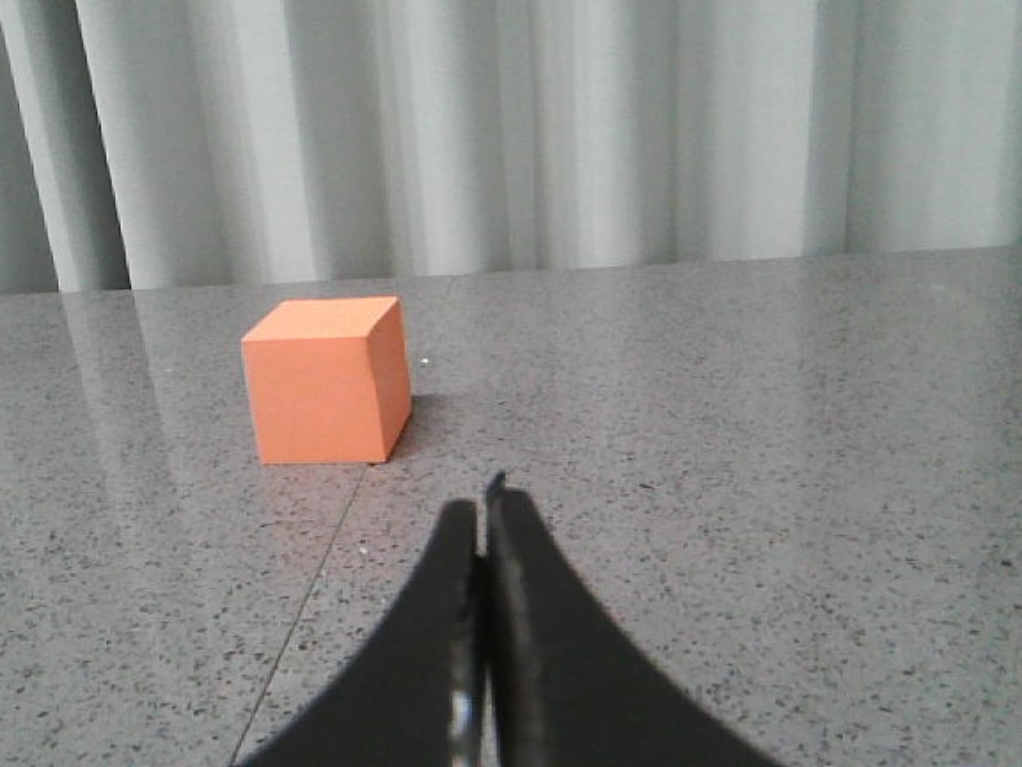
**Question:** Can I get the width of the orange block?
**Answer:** 8.2 cm.

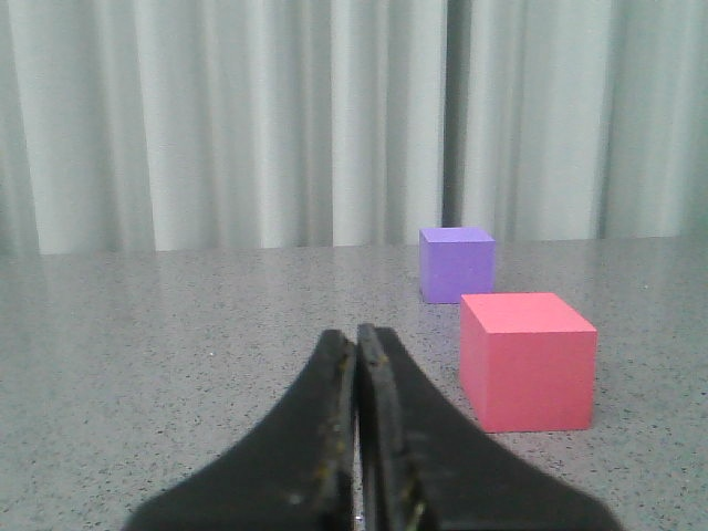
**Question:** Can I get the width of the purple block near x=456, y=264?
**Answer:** 6.9 cm.

